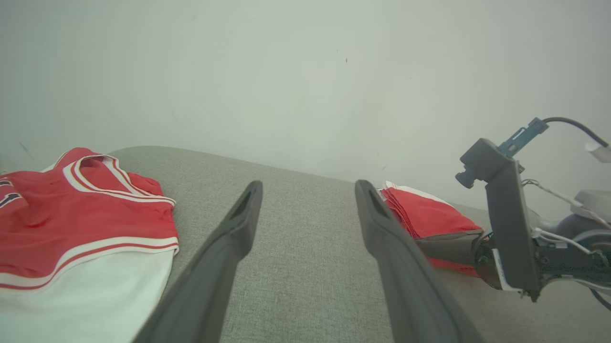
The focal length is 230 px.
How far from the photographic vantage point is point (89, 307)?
0.565 ft

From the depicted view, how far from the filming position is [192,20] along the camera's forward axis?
0.515 metres

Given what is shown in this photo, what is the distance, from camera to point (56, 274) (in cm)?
17.7

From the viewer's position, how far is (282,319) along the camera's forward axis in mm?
207

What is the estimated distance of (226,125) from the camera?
61.3 cm

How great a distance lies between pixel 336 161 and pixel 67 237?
22.02 inches

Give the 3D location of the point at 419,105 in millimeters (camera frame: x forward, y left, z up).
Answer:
(592, -292, 196)

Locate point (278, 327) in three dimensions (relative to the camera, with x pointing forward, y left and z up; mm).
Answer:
(200, 24, -129)

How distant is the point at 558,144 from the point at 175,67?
1.058 m

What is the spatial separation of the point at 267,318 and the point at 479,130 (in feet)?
2.303

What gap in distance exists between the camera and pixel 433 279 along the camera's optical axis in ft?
0.202

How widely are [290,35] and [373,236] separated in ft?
1.888

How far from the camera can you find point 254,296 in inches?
8.65

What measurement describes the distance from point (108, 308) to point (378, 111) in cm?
61.3

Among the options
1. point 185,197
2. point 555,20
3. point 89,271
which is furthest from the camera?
point 555,20

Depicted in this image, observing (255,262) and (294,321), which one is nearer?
(294,321)

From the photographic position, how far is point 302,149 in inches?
25.22

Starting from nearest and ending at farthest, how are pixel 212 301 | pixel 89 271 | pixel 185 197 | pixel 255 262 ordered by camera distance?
pixel 212 301 → pixel 89 271 → pixel 255 262 → pixel 185 197

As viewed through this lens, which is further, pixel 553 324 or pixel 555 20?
pixel 555 20

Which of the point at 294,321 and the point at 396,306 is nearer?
the point at 396,306

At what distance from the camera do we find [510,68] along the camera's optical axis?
551mm

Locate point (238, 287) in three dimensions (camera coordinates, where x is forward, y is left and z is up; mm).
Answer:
(224, 66, -103)

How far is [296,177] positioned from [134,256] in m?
0.298
